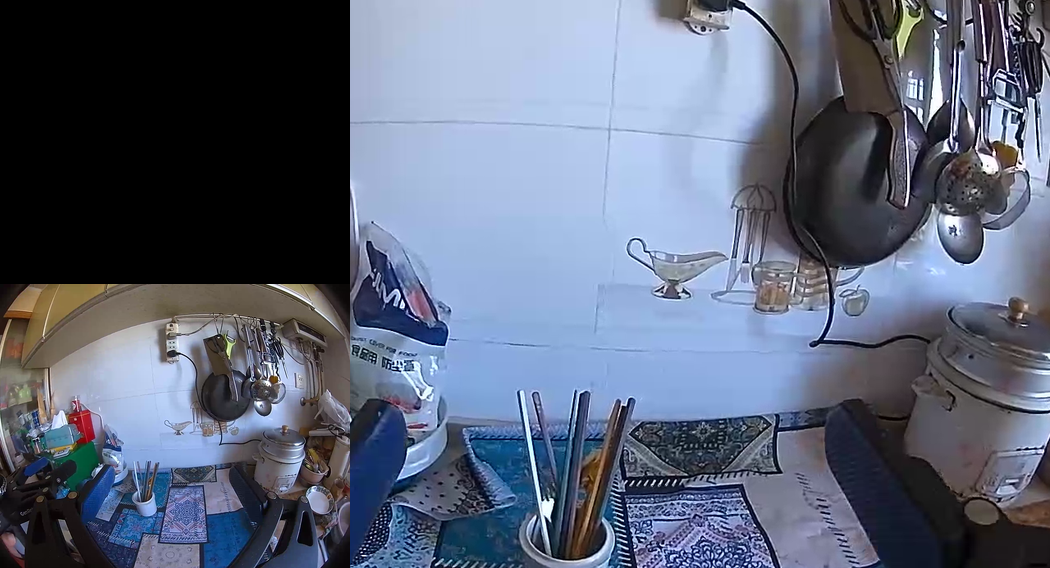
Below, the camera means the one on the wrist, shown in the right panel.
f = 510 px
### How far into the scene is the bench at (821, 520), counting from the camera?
It's about 25.0 inches away.

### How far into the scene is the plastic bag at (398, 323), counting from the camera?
It's about 19.6 inches away.

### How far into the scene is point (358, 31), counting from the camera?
It's about 18.9 inches away.

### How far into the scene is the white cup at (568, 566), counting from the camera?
It's about 16.0 inches away.

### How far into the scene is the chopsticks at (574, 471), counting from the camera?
It's about 19.2 inches away.

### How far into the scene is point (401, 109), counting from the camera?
It's about 20.8 inches away.

